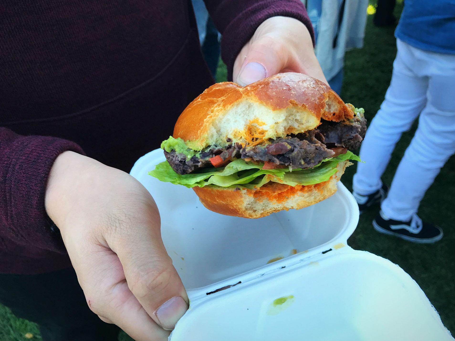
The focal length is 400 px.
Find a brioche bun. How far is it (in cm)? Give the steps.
Pixel: (259, 110)
Endpoints: (176, 124), (340, 98)
Span in the image = √((340 - 176)² + (124 - 98)²) = 166 px
True span ≈ 8.7 cm
Depth = focal length · true span / span in the image = 400 · 8.7 / 166 = 21.0 cm
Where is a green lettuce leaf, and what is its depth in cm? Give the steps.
Pixel: (250, 174)
Endpoints: (150, 174), (359, 160)
Span in the image = √((359 - 150)² + (174 - 160)²) = 209 px
True span ≈ 11.4 cm
Depth = focal length · true span / span in the image = 400 · 11.4 / 209 = 21.8 cm
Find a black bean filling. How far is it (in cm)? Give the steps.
Pixel: (281, 148)
Endpoints: (171, 164), (363, 134)
Span in the image = √((363 - 171)² + (164 - 134)²) = 194 px
True span ≈ 10.4 cm
Depth = focal length · true span / span in the image = 400 · 10.4 / 194 = 21.4 cm
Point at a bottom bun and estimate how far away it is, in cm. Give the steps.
Pixel: (268, 196)
Endpoints: (204, 204), (336, 188)
Span in the image = √((336 - 204)² + (204 - 188)²) = 133 px
True span ≈ 7.5 cm
Depth = focal length · true span / span in the image = 400 · 7.5 / 133 = 22.6 cm
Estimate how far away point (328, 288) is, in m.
0.205
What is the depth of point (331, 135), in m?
0.225
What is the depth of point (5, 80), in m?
0.229
